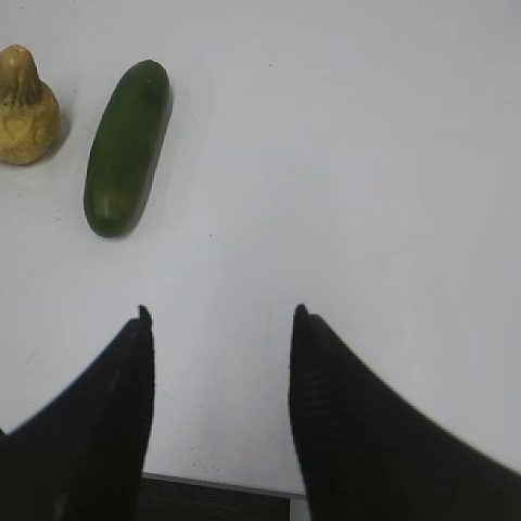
[INFO] gap fingertips the dark green cucumber: 30 cm
